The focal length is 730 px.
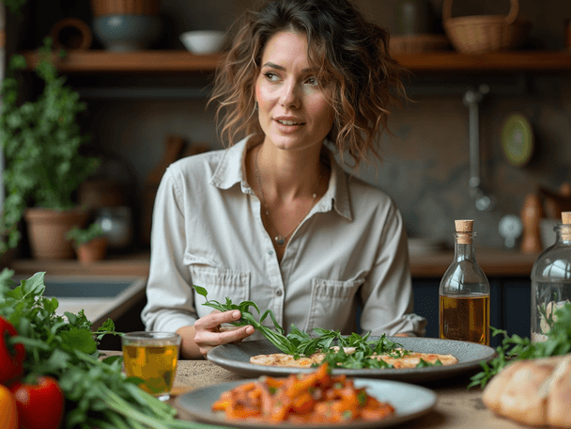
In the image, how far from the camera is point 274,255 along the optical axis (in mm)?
1766

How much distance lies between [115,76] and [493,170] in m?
1.92

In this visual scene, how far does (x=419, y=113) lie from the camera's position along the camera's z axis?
11.8ft

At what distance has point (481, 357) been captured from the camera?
3.53 ft

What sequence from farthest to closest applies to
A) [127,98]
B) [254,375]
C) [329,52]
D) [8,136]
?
[127,98]
[8,136]
[329,52]
[254,375]

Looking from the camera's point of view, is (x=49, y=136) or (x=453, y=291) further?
(x=49, y=136)

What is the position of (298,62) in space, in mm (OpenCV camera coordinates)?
(29, -343, 1638)

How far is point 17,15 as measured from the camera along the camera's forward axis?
10.4 feet

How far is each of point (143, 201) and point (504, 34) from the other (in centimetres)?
185

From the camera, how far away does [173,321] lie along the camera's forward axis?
1.64 metres

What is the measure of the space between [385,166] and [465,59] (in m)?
0.68

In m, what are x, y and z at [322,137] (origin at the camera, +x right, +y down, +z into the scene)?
(0.09, -0.18, 1.75)

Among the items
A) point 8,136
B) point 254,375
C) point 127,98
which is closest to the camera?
point 254,375

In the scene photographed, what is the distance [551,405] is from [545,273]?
1.19ft

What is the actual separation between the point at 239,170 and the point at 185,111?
1.85m

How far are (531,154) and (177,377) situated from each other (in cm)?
278

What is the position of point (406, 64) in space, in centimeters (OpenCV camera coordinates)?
(52, -64, 312)

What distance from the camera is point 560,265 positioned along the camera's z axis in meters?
1.12

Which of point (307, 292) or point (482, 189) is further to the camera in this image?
point (482, 189)

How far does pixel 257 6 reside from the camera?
6.27ft

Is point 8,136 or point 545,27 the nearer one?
point 8,136

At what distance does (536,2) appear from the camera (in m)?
3.54

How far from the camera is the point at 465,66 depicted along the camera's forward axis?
3142mm
